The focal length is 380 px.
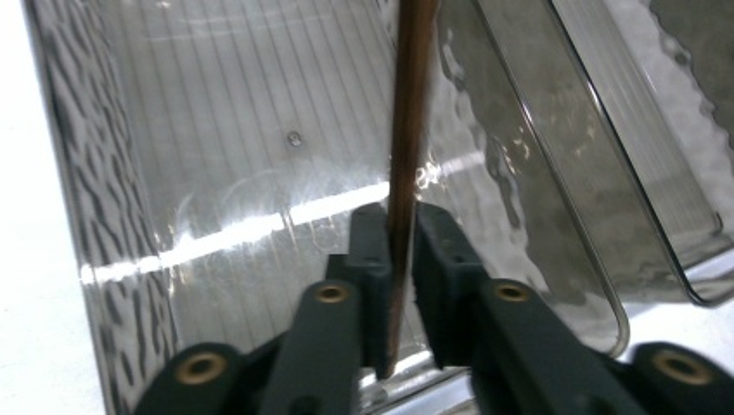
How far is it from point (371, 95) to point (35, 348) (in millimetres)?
191

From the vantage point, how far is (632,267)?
0.16 m

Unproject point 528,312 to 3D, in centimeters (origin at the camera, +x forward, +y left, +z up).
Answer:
(6.4, -2.8, -1.8)

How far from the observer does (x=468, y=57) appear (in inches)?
6.49

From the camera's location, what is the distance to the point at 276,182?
18.8 centimetres

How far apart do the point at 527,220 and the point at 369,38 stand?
0.14 m

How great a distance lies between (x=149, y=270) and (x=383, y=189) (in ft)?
0.37

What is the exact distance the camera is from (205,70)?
19.4 cm

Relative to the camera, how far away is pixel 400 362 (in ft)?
0.59

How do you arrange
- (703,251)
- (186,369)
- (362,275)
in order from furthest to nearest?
(703,251), (362,275), (186,369)

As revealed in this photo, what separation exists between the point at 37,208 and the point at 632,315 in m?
0.31

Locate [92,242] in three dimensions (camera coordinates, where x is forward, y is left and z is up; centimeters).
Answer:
(10.2, 7.5, -1.0)

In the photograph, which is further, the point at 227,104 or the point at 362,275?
the point at 227,104

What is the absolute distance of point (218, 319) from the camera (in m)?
0.17

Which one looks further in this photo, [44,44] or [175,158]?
[175,158]

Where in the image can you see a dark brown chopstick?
(407, 173)

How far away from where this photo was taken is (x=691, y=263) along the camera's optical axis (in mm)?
234

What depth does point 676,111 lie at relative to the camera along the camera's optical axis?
0.26m
